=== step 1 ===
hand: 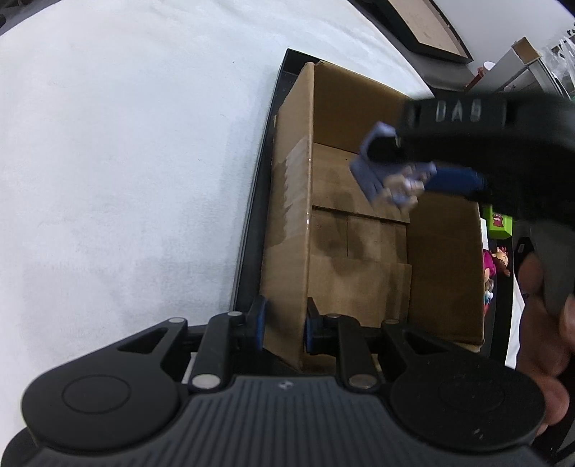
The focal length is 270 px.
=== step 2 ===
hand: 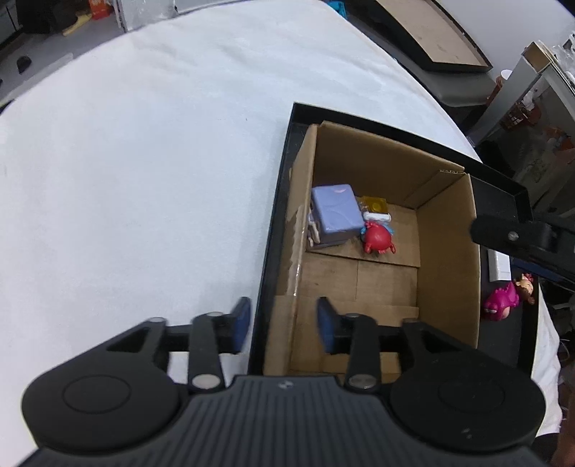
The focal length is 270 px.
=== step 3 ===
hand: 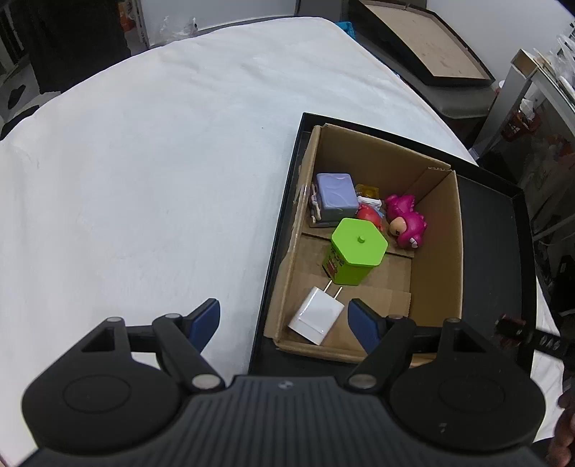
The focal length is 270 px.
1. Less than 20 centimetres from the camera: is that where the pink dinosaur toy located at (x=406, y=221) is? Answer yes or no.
No.
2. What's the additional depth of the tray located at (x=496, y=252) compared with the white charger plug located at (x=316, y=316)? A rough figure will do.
The front-to-back separation from the white charger plug located at (x=316, y=316) back to the tray located at (x=496, y=252) is 7 centimetres.
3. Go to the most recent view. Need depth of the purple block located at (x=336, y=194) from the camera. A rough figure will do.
The range from the camera to the purple block located at (x=336, y=194) is 25 centimetres.
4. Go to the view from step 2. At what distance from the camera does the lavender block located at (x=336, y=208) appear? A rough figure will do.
From where the picture was taken, the lavender block located at (x=336, y=208) is about 21 centimetres away.
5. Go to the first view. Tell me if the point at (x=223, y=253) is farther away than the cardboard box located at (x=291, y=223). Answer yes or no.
Yes.
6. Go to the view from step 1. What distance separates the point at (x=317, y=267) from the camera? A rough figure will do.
The distance from the camera to the point at (x=317, y=267) is 21 centimetres.
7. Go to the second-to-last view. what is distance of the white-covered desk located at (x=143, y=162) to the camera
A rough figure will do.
The z-distance from the camera to the white-covered desk located at (x=143, y=162) is 26 centimetres.
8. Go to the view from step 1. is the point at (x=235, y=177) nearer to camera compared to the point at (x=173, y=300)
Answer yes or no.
No.
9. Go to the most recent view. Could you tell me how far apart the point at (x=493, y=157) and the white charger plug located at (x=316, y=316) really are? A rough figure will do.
The white charger plug located at (x=316, y=316) lies at a distance from the point at (x=493, y=157) of about 81 centimetres.
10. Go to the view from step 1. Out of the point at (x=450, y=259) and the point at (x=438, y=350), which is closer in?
Out of the point at (x=450, y=259) and the point at (x=438, y=350), closest to the camera is the point at (x=438, y=350).
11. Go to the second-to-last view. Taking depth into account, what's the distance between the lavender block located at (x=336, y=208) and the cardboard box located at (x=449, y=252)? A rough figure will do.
The segment joining the lavender block located at (x=336, y=208) and the cardboard box located at (x=449, y=252) has a length of 11 centimetres.
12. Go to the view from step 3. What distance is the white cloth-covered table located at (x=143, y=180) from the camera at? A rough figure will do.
Looking through the camera, the white cloth-covered table located at (x=143, y=180) is about 30 centimetres away.
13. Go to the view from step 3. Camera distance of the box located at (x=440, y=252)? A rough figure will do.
From the lens, the box located at (x=440, y=252) is about 23 centimetres away.
